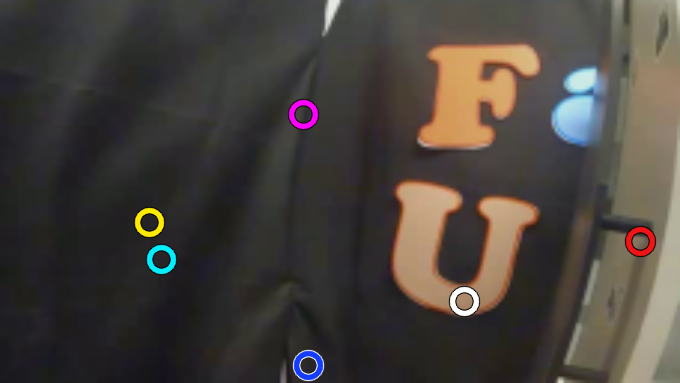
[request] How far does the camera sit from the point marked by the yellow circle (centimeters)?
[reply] About 68.1 centimeters.
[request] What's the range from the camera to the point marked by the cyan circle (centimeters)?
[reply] About 70.2 centimeters.
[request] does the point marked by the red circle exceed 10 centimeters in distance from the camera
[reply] Yes.
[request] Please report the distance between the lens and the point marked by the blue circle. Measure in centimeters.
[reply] About 94.0 centimeters.
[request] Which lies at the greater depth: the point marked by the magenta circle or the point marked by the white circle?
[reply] The point marked by the magenta circle.
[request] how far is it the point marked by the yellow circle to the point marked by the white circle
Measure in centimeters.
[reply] About 70.4 centimeters.
